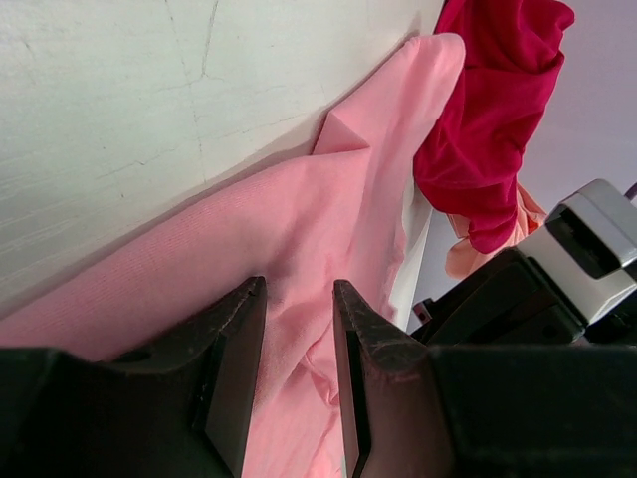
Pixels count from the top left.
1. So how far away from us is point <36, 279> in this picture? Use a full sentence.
The distance from the camera to point <36, 279> comes out to 73 millimeters.
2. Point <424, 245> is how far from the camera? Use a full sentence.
The z-distance from the camera to point <424, 245> is 699 millimeters.
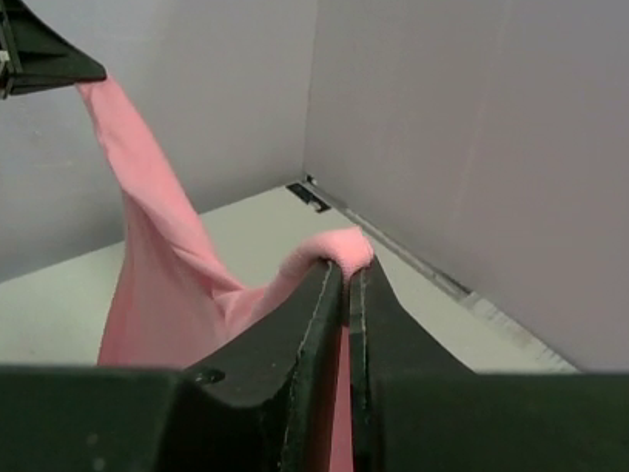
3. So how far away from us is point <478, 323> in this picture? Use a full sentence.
The distance from the camera to point <478, 323> comes out to 960 millimeters.
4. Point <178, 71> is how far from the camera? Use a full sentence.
The z-distance from the camera to point <178, 71> is 988 millimeters.
